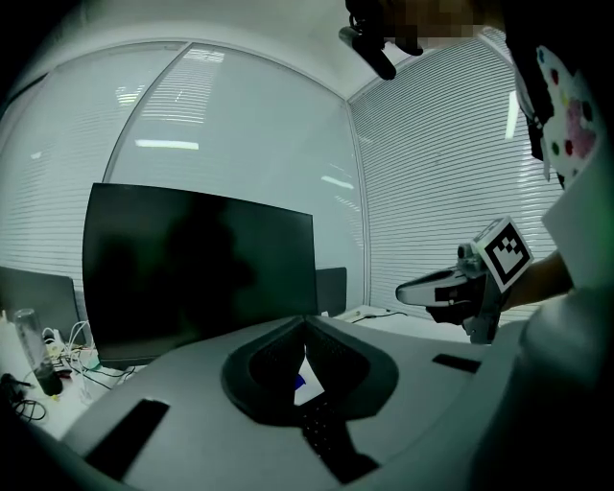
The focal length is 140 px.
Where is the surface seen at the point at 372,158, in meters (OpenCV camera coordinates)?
(0.471, -0.605, 0.880)

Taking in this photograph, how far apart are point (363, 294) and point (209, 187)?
0.971 m

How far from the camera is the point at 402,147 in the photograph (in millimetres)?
689

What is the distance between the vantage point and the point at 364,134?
92.5cm

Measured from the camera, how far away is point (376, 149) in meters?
0.846

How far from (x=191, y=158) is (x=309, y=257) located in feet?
1.887

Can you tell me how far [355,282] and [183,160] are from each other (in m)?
1.013

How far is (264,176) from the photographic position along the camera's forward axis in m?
0.560

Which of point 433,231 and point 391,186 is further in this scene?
point 391,186

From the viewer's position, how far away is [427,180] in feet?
1.941

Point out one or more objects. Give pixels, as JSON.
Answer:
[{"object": "keyboard", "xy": [327, 437]}]

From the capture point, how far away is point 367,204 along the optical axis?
92.3 centimetres

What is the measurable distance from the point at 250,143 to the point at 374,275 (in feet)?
3.232

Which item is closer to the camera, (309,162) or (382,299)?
(309,162)

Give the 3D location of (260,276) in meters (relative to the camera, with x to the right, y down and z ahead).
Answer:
(-0.120, 0.086, 0.366)

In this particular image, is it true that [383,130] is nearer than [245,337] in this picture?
No

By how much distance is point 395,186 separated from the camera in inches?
29.57

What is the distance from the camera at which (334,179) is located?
0.795 m
